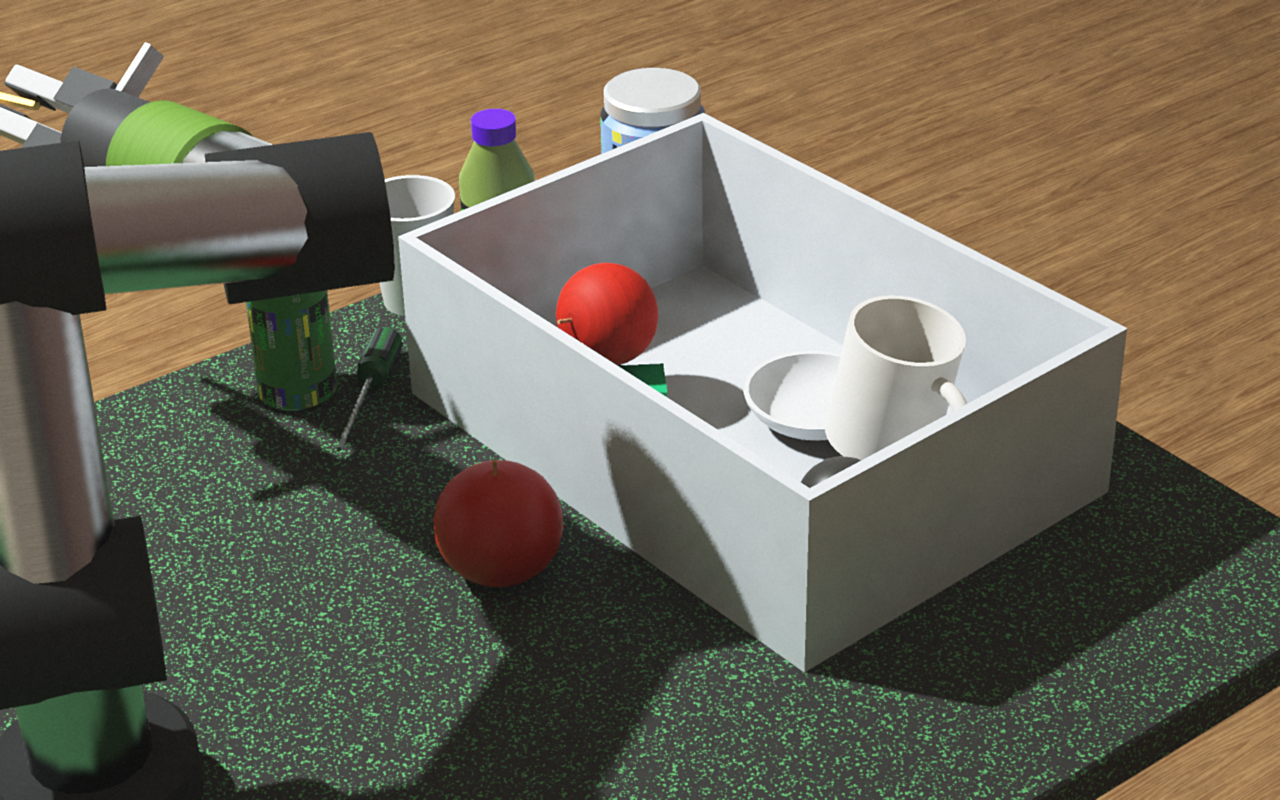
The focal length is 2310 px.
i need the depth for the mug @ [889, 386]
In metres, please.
Approx. 1.38 m
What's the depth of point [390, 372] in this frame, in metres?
Approx. 1.55 m
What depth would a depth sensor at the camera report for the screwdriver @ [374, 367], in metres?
Approx. 1.54 m
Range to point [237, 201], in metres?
Approx. 1.19 m
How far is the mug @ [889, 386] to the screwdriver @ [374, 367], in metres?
Approx. 0.36 m
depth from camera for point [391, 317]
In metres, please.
Approx. 1.62 m
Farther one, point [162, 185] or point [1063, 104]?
Point [1063, 104]
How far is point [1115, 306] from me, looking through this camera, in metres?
Approx. 3.22 m
